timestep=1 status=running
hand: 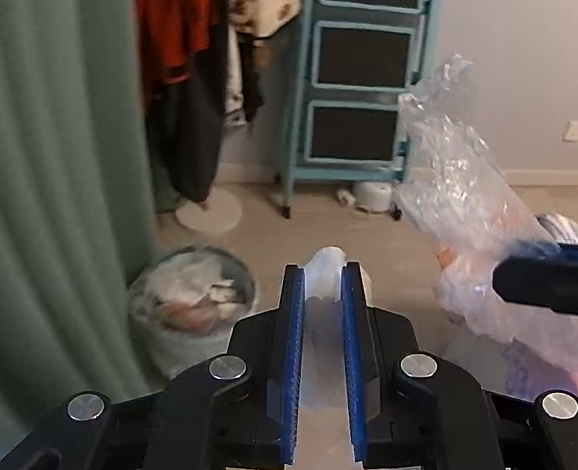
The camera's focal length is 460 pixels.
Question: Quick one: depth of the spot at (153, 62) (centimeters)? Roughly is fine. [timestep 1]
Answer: Its depth is about 89cm.

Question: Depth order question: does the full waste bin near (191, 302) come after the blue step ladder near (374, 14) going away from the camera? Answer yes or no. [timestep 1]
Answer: no

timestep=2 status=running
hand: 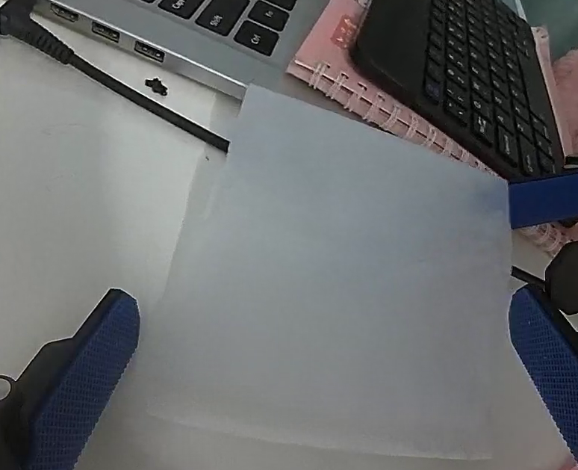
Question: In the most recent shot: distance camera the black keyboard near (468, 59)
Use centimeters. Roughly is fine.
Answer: The depth is 23cm.

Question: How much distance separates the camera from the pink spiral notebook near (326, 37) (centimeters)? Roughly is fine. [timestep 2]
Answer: I'd say 18cm.

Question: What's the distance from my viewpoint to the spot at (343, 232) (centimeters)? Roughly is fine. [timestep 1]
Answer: The camera is 150cm from the spot at (343, 232).

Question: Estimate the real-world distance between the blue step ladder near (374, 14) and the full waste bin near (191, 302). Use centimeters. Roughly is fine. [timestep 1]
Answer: approx 89cm

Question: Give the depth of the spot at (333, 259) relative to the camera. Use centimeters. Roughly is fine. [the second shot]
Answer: Roughly 15cm from the viewpoint.

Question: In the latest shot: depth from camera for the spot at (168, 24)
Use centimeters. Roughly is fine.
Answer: I'd say 16cm.

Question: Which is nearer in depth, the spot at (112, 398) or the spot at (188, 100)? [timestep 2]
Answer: The spot at (112, 398) is closer to the camera.

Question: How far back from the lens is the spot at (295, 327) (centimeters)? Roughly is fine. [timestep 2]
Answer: Roughly 13cm.

